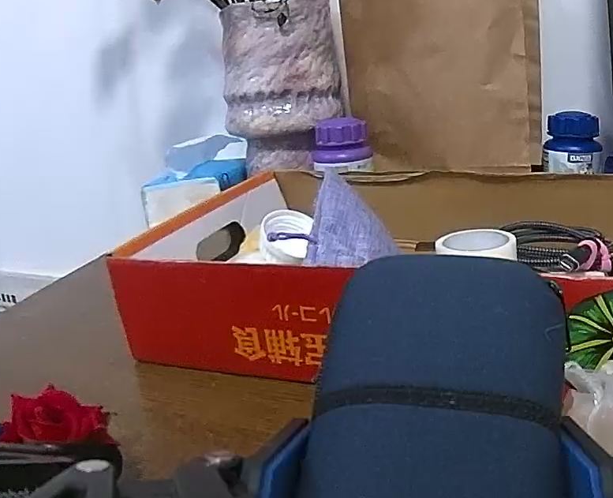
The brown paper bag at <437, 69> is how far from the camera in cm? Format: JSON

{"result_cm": 55.5}

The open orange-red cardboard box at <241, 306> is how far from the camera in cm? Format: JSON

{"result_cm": 30.7}

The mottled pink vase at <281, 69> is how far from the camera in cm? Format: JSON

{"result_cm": 58.8}

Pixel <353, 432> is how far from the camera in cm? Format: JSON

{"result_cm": 11.7}

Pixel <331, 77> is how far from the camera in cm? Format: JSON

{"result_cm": 61.9}

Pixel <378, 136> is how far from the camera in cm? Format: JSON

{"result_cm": 62.3}

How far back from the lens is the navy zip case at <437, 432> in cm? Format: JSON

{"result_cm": 11.2}

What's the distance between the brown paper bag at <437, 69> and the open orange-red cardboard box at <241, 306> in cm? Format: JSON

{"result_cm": 36.2}

